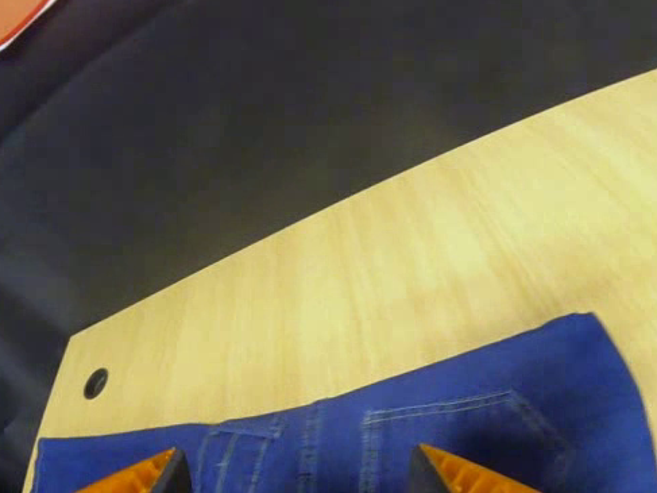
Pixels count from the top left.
Depth of the surface at (552, 134) from the viewer? (in centimeters) Answer in JSON.
Answer: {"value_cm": 40.4}
What's the depth of the surface at (258, 111) in this frame? (in centimeters) Answer in JSON.
Answer: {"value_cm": 38.8}
Give me the depth of the surface at (448, 436). (in centimeters) Answer in JSON.
Answer: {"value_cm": 21.2}
the surface at (76, 208) further than 100cm from cam
Answer in JSON.
Answer: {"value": false}
Find the distance between the surface at (344, 334) and the camera. (in centimeters) Answer in JSON.
Answer: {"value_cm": 36.5}
How far does the surface at (358, 111) lie from the point of view of this shot? (in centimeters) Answer in JSON.
Answer: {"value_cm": 40.5}
